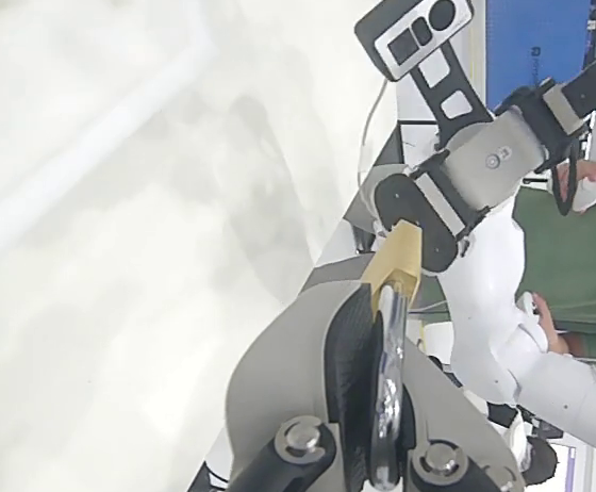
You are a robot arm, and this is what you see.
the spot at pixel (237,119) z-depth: 51.0 centimetres
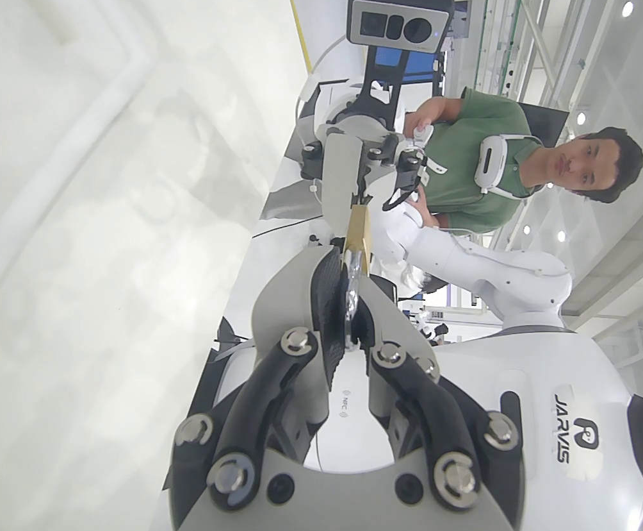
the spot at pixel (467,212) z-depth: 105.3 centimetres
